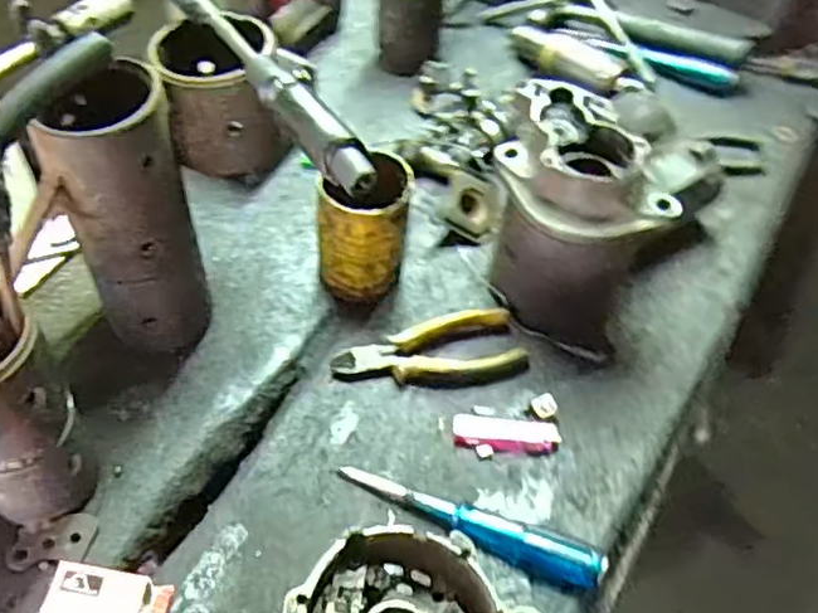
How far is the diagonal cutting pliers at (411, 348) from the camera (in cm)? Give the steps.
Edges: (329, 365), (509, 322)
Real size parallel to the image plane ≈ 15.3 cm
Size in pixels = √((509 − 329)² + (365 − 322)²) = 185 px
Focal length ≈ 790 px
Depth = focal length × real size ÷ size in pixels = 790 × 15.3 ÷ 185 = 65.3 cm
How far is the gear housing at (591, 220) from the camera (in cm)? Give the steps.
Edges: (592, 92), (594, 363)
Real size parallel to the image plane ≈ 21.9 cm
Size in pixels = √((594 − 592)² + (363 − 92)²) = 271 px
Depth = focal length × real size ÷ size in pixels = 790 × 21.9 ÷ 271 = 63.8 cm
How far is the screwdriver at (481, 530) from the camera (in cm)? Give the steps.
Edges: (336, 474), (604, 574)
Real size parallel to the image plane ≈ 20.3 cm
Size in pixels = √((604 − 336)² + (574 − 474)²) = 286 px
Depth = focal length × real size ÷ size in pixels = 790 × 20.3 ÷ 286 = 56.1 cm
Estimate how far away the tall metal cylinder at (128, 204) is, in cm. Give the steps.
Edges: (87, 77), (179, 352)
Real size parallel to the image plane ≈ 21.7 cm
Size in pixels = √((179 − 87)² + (352 − 77)²) = 290 px
Depth = focal length × real size ÷ size in pixels = 790 × 21.7 ÷ 290 = 59.1 cm
